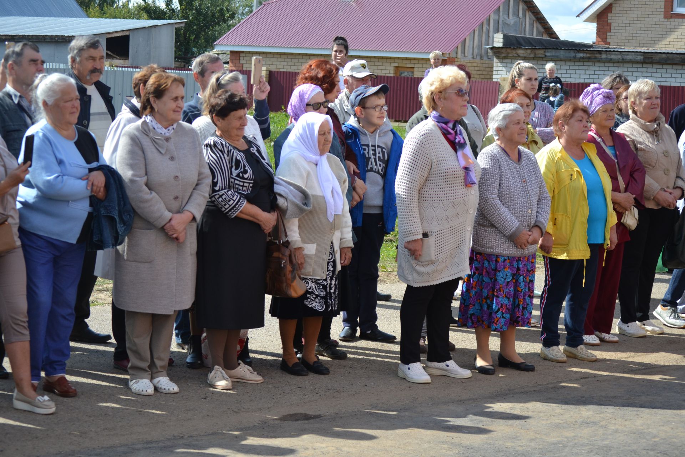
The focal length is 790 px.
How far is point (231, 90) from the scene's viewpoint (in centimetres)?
527

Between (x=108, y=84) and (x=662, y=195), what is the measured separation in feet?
45.6

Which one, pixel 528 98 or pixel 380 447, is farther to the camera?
pixel 528 98

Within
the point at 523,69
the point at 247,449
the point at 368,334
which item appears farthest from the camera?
the point at 523,69

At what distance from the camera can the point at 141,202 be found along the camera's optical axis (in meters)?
4.76

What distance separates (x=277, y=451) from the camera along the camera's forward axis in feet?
13.6

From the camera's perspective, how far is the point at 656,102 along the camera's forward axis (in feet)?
22.7

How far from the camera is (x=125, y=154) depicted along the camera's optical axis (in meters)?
4.82

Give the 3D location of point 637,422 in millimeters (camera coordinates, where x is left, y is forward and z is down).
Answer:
(-1816, 4859, 1193)

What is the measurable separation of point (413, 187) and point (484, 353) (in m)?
1.44

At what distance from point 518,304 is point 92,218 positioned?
3038mm

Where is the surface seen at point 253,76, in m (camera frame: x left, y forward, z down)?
(0.71, 6.31, -1.21)

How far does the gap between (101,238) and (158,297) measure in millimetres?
505

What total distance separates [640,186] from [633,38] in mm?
25007

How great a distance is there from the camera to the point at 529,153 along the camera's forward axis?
593 cm

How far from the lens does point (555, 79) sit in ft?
47.6

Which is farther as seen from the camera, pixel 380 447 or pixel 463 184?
pixel 463 184

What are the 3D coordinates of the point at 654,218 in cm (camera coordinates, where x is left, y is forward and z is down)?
(-285, 721, -9)

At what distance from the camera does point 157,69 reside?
209 inches

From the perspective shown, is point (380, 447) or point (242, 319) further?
point (242, 319)

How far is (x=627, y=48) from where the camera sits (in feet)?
96.2

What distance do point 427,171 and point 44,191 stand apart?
8.09 ft

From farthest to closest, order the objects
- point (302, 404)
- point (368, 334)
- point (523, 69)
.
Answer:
point (523, 69)
point (368, 334)
point (302, 404)
